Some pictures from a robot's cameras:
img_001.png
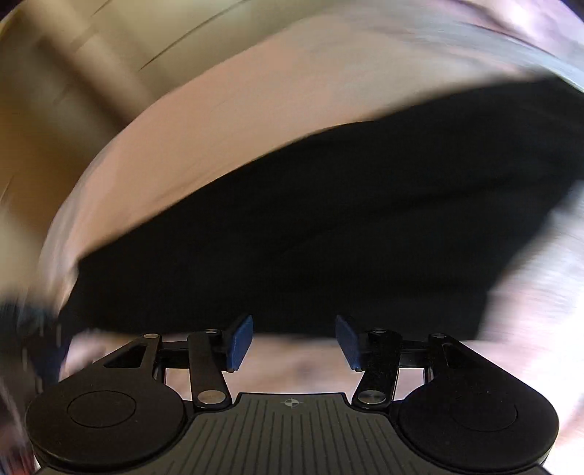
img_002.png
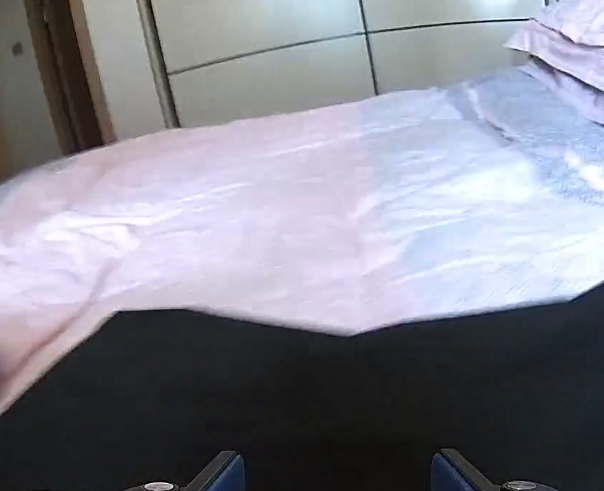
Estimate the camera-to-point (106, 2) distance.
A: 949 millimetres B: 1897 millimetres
B: 1897 millimetres
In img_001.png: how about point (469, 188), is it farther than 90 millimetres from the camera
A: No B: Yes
B: Yes
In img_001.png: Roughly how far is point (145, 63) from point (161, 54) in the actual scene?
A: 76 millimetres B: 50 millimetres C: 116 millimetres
C: 116 millimetres
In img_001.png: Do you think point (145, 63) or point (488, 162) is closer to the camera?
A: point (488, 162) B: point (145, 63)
A: point (488, 162)
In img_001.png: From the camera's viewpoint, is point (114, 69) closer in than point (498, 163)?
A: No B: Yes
A: No
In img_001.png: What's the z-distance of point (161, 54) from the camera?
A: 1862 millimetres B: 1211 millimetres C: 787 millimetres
B: 1211 millimetres
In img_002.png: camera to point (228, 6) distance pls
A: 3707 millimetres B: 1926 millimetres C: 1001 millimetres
B: 1926 millimetres
